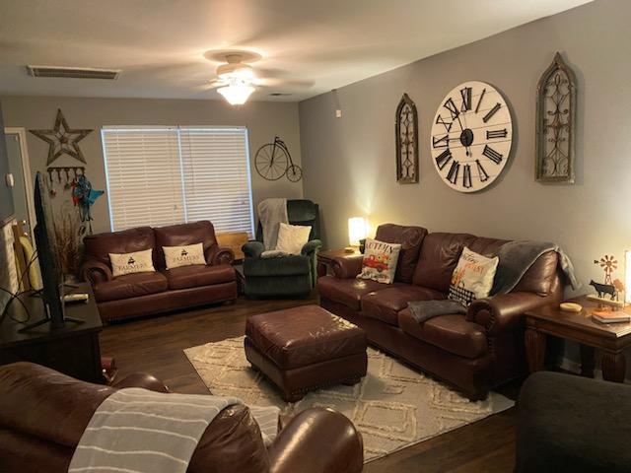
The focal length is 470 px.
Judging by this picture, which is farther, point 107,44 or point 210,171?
point 210,171

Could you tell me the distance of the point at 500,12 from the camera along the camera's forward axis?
9.89 feet

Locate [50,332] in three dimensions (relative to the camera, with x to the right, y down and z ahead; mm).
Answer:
(-1272, 462, 2242)

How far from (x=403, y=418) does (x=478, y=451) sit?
1.54 feet

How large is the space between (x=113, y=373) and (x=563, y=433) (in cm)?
235

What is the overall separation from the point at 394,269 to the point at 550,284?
1.36m

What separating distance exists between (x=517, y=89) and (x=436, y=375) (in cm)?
215

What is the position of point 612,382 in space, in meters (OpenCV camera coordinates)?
(1.42, 0.70, 2.24)

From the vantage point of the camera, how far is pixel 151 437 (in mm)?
1045

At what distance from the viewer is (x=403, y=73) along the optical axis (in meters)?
4.49

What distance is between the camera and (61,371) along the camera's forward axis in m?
2.28

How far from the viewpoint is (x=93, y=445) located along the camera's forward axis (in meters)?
1.05

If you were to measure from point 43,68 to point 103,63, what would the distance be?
504 millimetres

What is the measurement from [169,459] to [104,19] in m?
2.70

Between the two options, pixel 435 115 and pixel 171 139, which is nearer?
pixel 435 115

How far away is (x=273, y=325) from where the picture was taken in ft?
10.5

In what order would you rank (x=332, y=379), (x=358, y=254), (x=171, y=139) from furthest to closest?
(x=171, y=139)
(x=358, y=254)
(x=332, y=379)

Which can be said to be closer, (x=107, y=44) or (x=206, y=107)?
(x=107, y=44)

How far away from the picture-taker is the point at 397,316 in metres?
3.37

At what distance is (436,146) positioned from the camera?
166 inches

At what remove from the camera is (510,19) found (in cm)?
317

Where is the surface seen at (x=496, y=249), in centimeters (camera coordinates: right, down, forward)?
(133, 10, 344)

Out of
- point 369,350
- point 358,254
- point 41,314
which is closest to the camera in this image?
point 41,314
